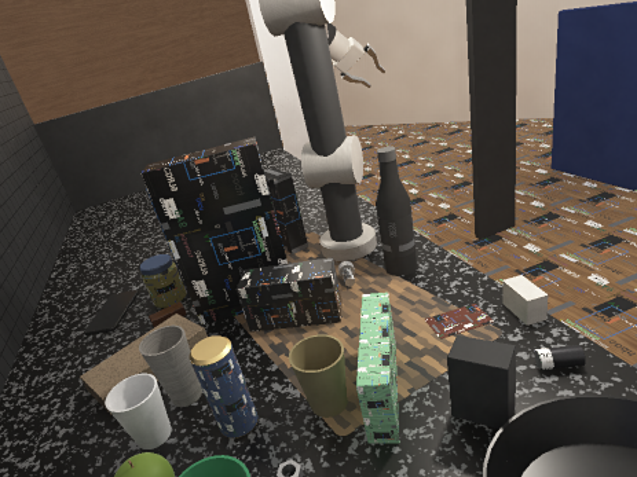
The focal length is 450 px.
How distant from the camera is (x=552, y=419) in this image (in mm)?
482

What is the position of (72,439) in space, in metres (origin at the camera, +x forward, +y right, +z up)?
(0.621, -0.360, -0.293)

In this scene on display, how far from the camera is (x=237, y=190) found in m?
0.734

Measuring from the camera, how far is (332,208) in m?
0.908

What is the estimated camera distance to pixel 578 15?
233.4cm

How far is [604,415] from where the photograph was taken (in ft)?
1.565

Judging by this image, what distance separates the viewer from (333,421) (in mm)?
567

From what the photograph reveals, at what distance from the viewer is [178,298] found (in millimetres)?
905

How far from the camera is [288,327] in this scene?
2.505 feet

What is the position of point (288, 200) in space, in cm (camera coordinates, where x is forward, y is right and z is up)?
(96.4, -6.6, 8.0)

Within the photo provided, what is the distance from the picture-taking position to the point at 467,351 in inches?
19.88
